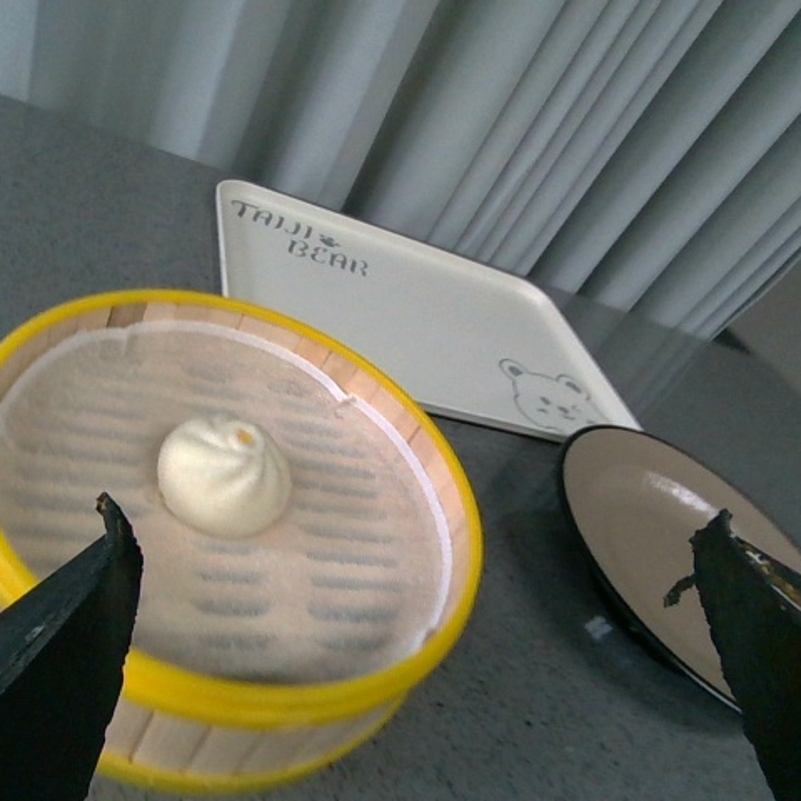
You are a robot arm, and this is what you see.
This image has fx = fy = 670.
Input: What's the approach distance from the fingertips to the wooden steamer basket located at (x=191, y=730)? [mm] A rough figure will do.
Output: 42 millimeters
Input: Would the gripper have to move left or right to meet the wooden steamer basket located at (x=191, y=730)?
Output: left
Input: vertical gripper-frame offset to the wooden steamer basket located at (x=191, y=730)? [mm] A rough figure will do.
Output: 106 millimeters down
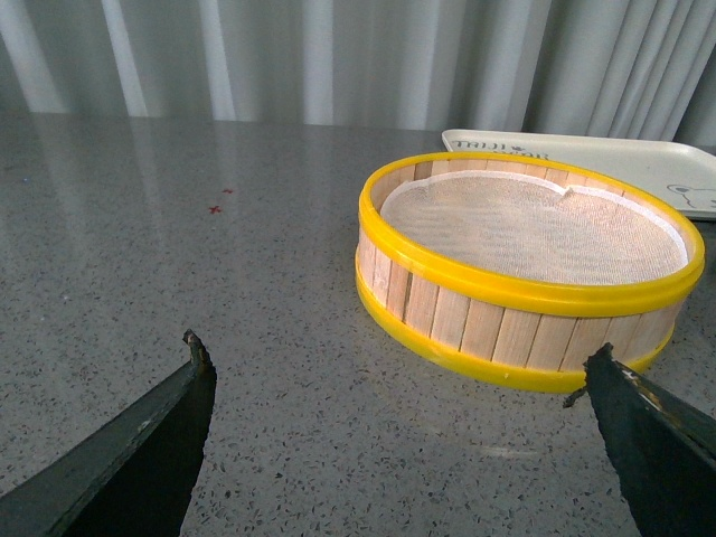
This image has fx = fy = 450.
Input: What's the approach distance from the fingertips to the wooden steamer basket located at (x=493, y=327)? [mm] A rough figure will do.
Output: 103 millimeters
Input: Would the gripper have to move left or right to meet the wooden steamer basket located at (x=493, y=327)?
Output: right
